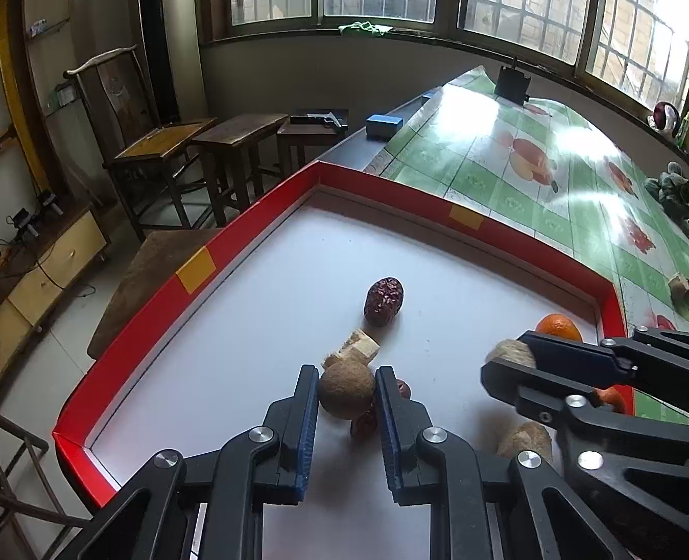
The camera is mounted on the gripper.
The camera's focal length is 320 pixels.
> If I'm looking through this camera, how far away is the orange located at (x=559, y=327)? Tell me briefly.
5.7 inches from the camera.
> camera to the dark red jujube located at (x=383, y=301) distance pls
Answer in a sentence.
The depth is 6.4 inches.
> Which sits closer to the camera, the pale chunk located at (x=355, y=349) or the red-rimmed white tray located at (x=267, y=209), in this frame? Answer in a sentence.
The pale chunk is nearer the lens.
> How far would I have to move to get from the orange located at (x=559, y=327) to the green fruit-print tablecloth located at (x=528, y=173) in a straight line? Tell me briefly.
approx 10.0 inches
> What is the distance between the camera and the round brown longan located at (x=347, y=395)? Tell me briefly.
Depth: 4.2 inches.
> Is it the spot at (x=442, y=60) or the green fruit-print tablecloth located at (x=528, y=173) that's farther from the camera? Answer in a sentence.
The spot at (x=442, y=60) is deeper.
